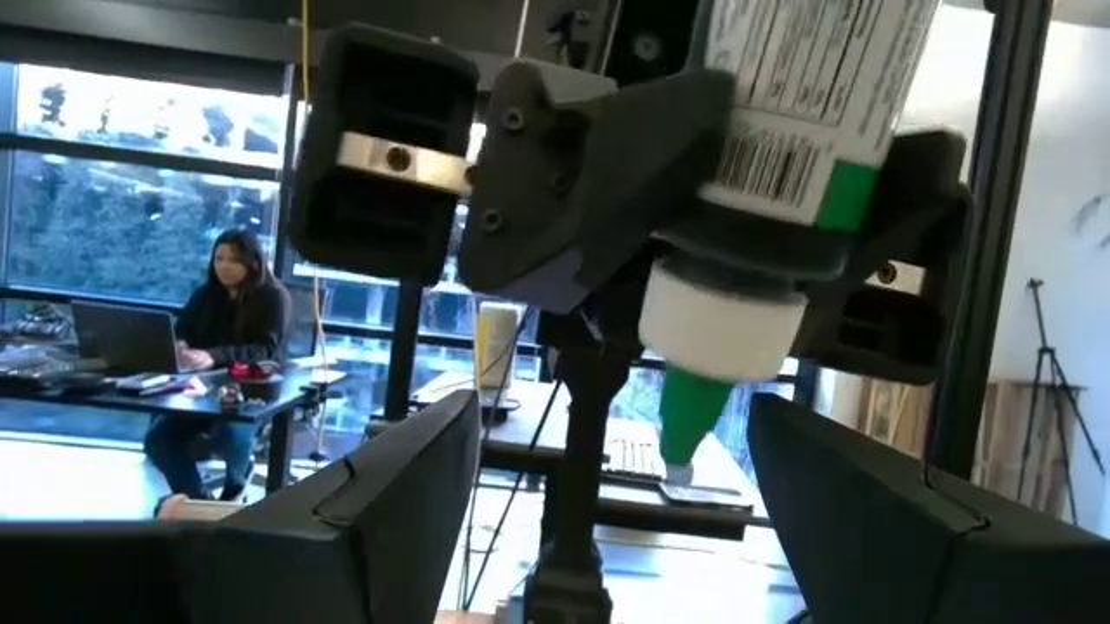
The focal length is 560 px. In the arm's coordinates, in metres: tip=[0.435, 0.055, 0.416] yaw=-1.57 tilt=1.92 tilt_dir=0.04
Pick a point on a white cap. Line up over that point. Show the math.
White cap: pixel (722, 335)
Going straight down, the gripper lands at: (612, 415)
Offset right in the image: about 0.017 m
Offset up in the image: about -0.009 m, ignoring height (the point only appears above the landing spot because of the viewpoint)
Image right, in the arm's axes = (cos(yaw), sin(yaw)) = (cos(-1.57), sin(-1.57)) = (0.001, -1.000)
Image up, in the arm's axes = (-sin(yaw), cos(yaw)) = (1.000, 0.001)
Move = offset right * image right + offset up * image up = 0.017 * (0.001, -1.000) + (-0.009) * (1.000, 0.001) = (-0.009, -0.017) m
New position = tip + move = (0.435, 0.055) + (-0.009, -0.017) = (0.426, 0.038) m
Length of the move = sqrt((-0.009)^2 + (-0.017)^2) = 0.019 m
Lined up already (within 0.02 m)? 0.019 < 0.02, so yes
